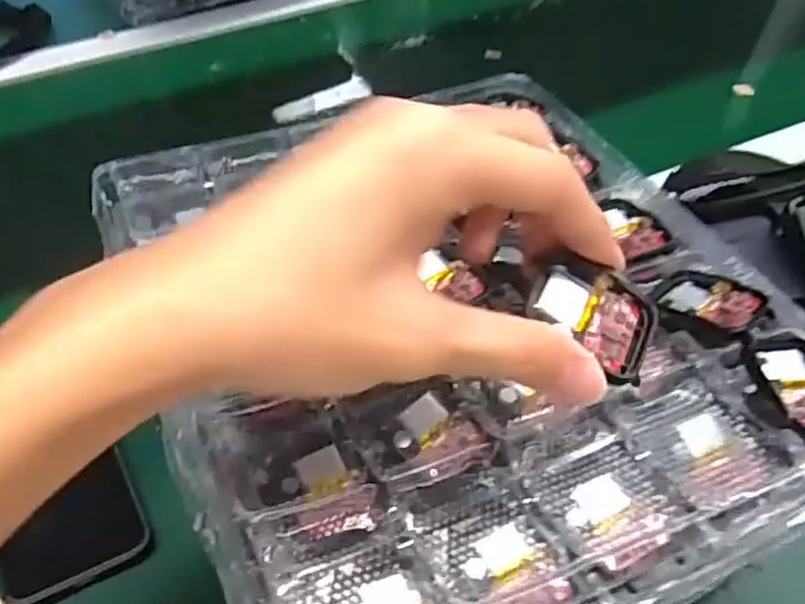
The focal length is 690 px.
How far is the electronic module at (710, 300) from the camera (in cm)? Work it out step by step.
Endpoints: (653, 289), (761, 321)
True span ≈ 5.0 cm
Span in pixels = √((761 − 653)² + (321 − 289)²) = 113 px
Depth = focal length × true span ÷ span in pixels = 690 × 5.0 ÷ 113 = 30.5 cm
